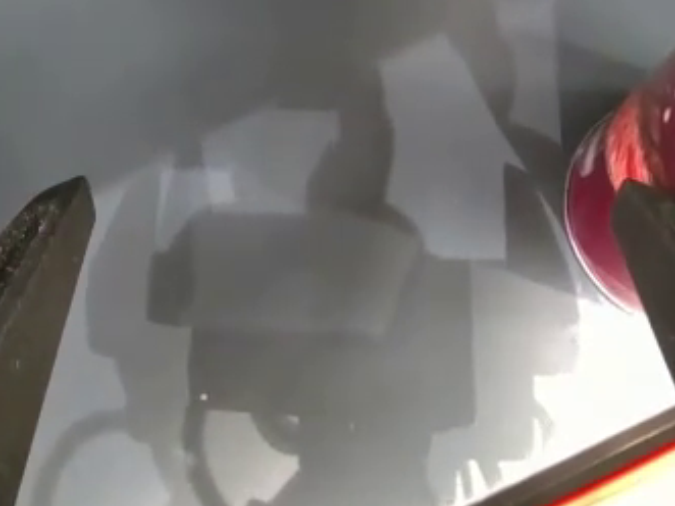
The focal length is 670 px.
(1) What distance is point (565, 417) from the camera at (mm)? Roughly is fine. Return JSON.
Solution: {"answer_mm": 185}
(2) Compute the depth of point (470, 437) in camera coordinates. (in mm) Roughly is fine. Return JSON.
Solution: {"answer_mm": 186}
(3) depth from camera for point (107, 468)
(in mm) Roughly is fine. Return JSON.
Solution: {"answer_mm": 193}
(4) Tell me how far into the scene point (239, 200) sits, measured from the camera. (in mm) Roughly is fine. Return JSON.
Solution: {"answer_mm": 202}
